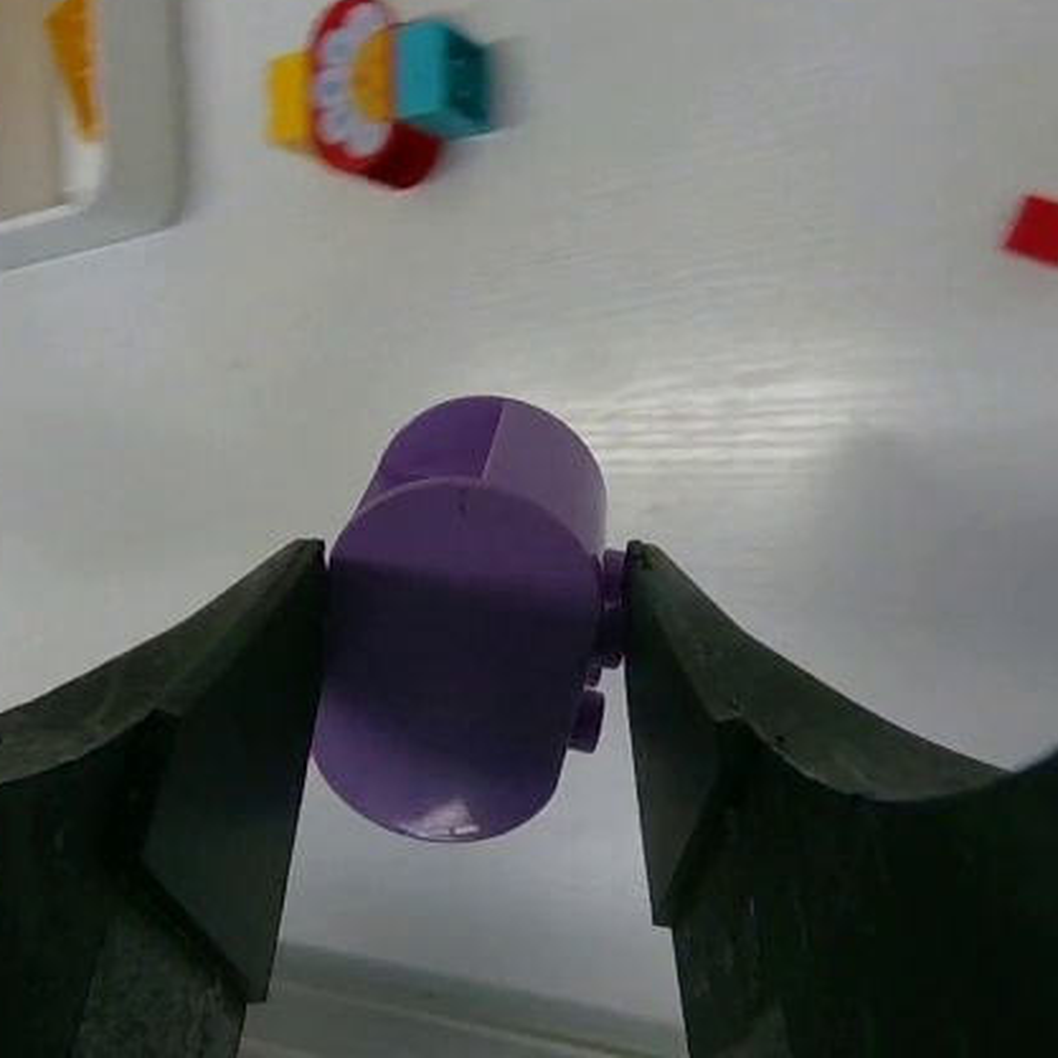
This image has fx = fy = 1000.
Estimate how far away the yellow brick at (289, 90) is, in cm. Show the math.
Real span ~ 3.3 cm
Opposite edges: (289, 57), (289, 145)
Span in pixels = 145 - 57 = 88 px
Depth = focal length * real span / span in pixels = 1000 * 3.3 / 88 = 37.5 cm
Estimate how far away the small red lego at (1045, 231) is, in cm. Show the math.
Real span ~ 1.6 cm
Opposite edges: (1037, 259), (1055, 201)
Span in pixels = sqrt((1055 - 1037)**2 + (259 - 201)**2) = 61 px
Depth = focal length * real span / span in pixels = 1000 * 1.6 / 61 = 26.2 cm
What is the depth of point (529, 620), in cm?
13.6
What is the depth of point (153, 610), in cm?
43.8
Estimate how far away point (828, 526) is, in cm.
30.2
